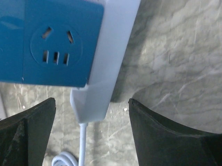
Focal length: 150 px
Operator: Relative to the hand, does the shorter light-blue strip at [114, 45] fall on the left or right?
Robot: I'd say right.
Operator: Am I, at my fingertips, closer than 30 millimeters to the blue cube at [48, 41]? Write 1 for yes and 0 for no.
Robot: 0
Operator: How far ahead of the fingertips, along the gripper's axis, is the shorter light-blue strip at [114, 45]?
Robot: 0.7 centimeters from the fingertips.
